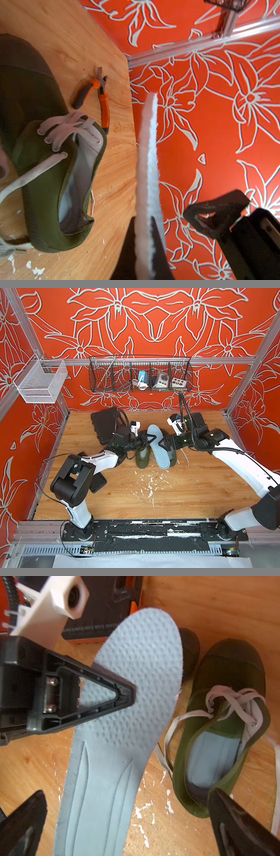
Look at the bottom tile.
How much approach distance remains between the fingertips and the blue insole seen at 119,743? ~6.1 cm.
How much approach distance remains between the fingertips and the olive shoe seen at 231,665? ~19.7 cm.
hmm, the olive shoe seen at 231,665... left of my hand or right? Right.
